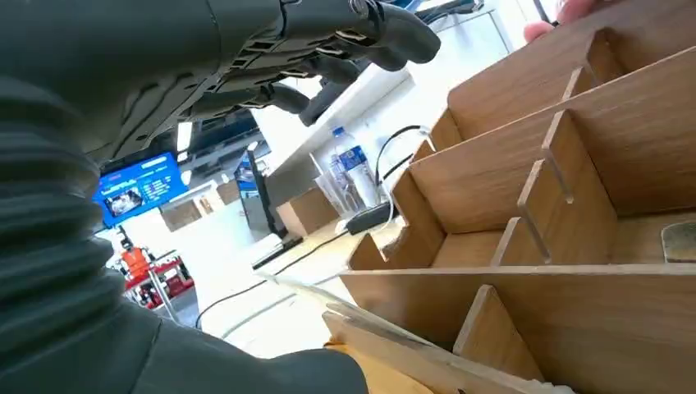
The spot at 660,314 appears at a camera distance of 7.3 centimeters.
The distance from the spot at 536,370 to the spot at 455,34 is 49.4 centimeters.
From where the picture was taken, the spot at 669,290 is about 6.9 centimeters away.
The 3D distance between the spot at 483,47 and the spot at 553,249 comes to 48.6 centimeters.
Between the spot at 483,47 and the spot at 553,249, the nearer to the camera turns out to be the spot at 553,249.
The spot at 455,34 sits 49.9 centimeters from the camera.
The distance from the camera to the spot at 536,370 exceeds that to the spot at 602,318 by 2.5 centimeters.
